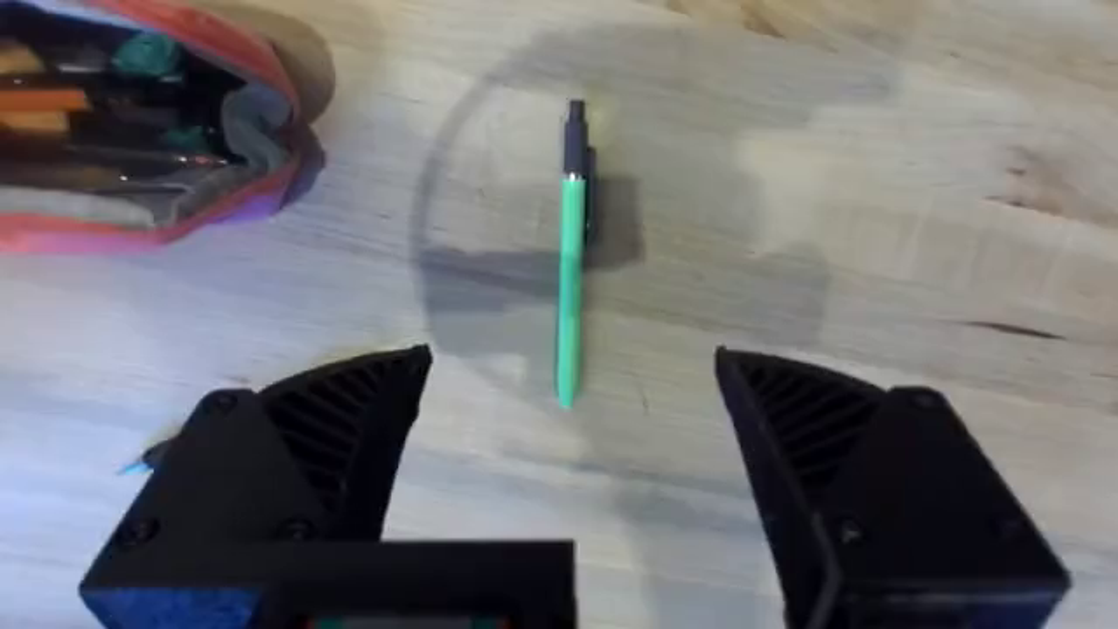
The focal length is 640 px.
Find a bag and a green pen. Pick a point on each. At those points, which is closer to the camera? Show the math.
Bag: pixel (149, 102), depth ≈ 24.4 cm
Green pen: pixel (577, 133), depth ≈ 28.0 cm
Comparison: 24.4 < 28.0
Closer to the camera: bag
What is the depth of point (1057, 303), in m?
0.315
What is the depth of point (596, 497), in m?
0.344
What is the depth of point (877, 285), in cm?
31.1
